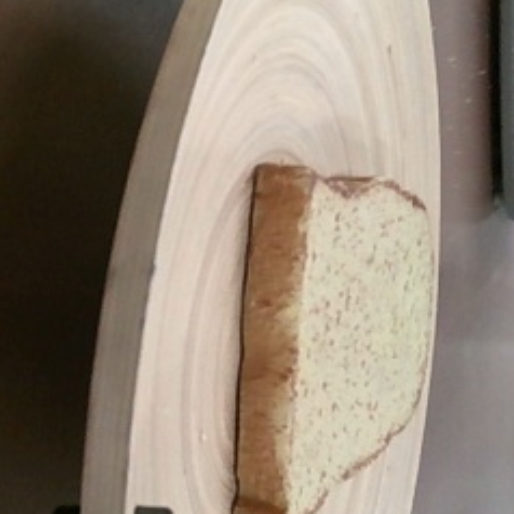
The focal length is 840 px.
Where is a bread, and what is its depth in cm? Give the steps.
Location: (337, 264)
Endpoints: (322, 501), (348, 179)
Apparent size = sqrt((348 - 322)**2 + (501 - 179)**2) = 323 px
Actual size ~ 10.3 cm
Depth = focal length * actual size / apparent size = 840 * 10.3 / 323 = 26.8 cm
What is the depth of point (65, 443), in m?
0.258
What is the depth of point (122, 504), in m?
0.137
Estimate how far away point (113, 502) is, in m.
0.138
